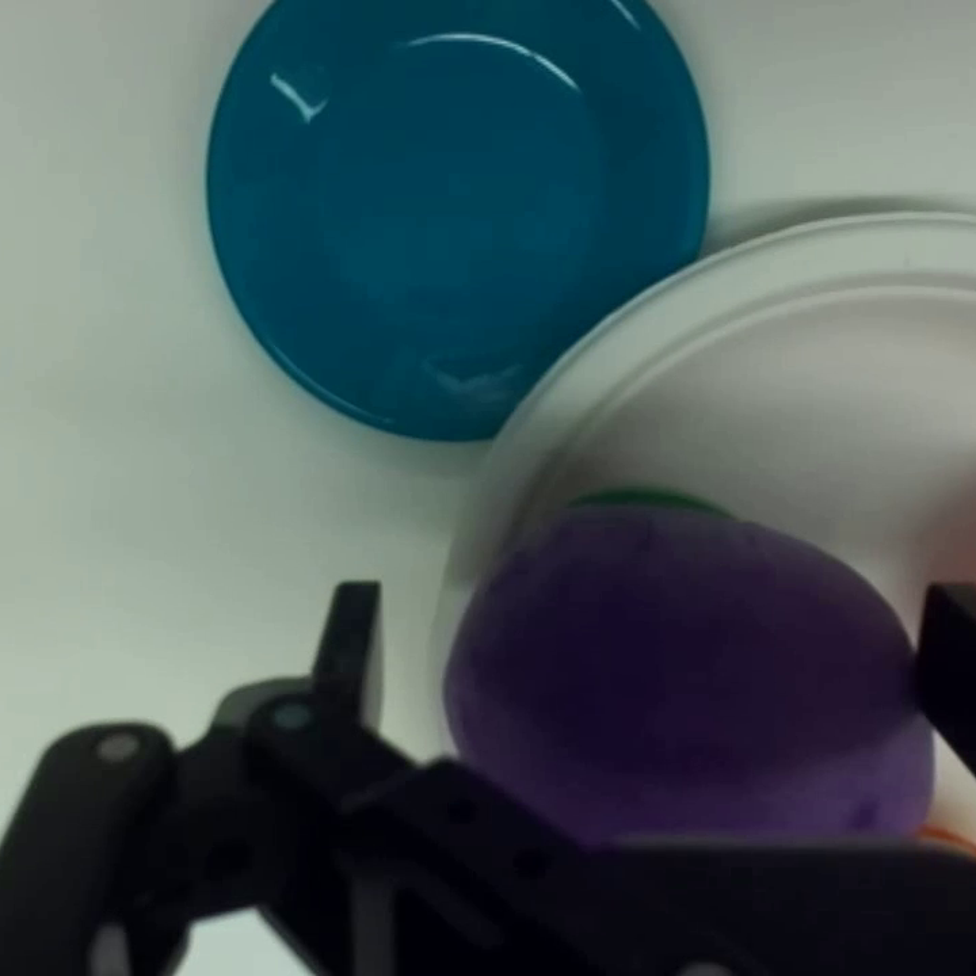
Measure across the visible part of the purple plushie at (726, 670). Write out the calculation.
True size ≈ 7.7 cm
Edge pixels: (446, 678), (909, 665)
Size in the image = √((909 − 446)² + (678 − 665)²) = 463 px
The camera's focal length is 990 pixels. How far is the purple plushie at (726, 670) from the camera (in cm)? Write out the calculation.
Depth = focal length × true size ÷ size in the image = 990 × 7.7 ÷ 463 = 16.5 cm
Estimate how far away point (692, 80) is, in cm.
19.2
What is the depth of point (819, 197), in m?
0.20
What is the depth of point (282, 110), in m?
0.20
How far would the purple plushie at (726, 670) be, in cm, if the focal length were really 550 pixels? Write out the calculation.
Depth = focal length × true size ÷ size in the image = 550 × 7.7 ÷ 463 = 9.1 cm
